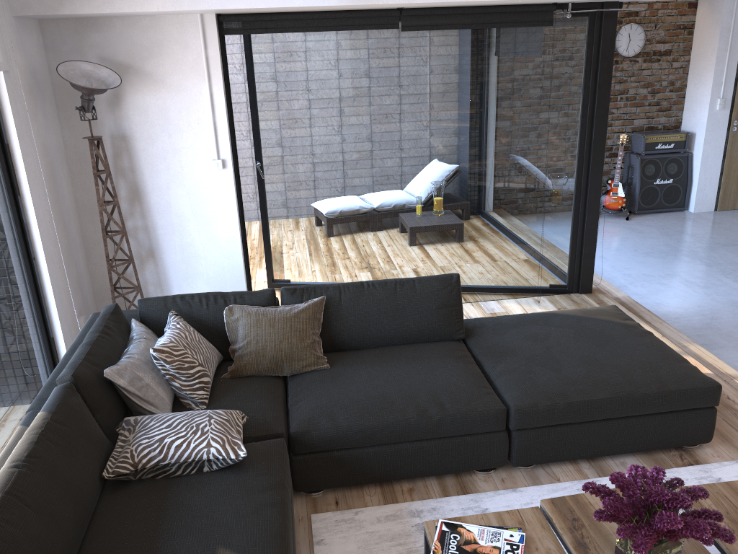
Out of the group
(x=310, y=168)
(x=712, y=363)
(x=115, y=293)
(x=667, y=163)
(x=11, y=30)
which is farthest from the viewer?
(x=667, y=163)

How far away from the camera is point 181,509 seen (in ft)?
7.20

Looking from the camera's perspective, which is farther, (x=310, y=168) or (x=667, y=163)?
(x=667, y=163)

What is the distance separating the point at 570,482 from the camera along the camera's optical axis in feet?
9.26

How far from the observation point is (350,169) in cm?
487

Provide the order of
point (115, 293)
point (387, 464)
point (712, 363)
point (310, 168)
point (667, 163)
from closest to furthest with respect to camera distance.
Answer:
point (387, 464) < point (712, 363) < point (115, 293) < point (310, 168) < point (667, 163)

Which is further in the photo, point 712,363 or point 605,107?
point 605,107

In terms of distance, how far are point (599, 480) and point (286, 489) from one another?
4.63 feet

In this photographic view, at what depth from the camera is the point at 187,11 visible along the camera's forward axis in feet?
11.4

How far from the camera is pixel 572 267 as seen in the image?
486 cm

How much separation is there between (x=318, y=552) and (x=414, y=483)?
57cm

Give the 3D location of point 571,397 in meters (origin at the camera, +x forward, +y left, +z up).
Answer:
(2.85, -0.90, -0.49)

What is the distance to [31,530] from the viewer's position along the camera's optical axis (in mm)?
1823

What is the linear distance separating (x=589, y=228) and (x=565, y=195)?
30cm

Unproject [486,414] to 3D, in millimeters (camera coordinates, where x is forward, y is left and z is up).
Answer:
(2784, -513, -555)

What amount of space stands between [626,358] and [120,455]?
2.31 metres

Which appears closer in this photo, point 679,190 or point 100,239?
point 100,239

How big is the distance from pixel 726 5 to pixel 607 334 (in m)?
5.52

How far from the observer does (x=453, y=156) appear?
471 centimetres

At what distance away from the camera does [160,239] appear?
13.7 feet

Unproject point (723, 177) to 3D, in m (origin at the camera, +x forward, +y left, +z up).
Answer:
(7.61, -4.22, 1.30)

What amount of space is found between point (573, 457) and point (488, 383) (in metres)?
0.50

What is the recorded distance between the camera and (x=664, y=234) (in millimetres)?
6929
